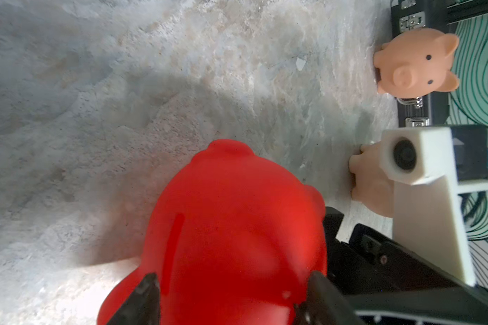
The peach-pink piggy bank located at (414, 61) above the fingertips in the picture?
Yes.

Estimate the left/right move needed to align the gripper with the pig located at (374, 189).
20.2 centimeters to the right, more or less.

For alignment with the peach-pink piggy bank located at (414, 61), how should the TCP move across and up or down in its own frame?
Move 28.7 centimeters to the right and 3.3 centimeters up.

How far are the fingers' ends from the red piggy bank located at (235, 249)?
It's 1.2 centimeters.

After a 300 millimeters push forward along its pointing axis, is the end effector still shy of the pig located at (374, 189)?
No.

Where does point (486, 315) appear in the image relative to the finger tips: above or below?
In the image, point (486, 315) is below the finger tips.

